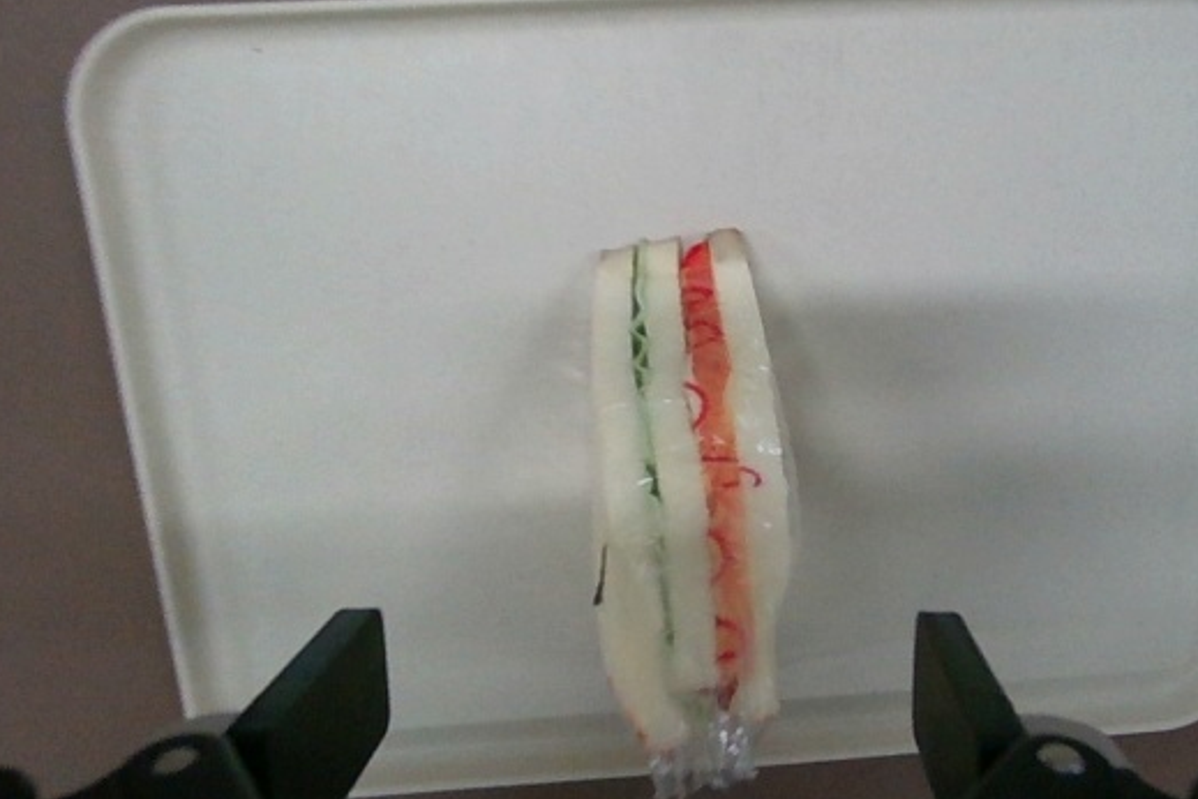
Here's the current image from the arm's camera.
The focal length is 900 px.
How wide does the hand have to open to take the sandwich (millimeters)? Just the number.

53

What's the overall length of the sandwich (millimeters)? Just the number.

159

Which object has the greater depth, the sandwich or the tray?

tray

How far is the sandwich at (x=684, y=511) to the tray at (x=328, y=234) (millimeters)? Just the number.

147

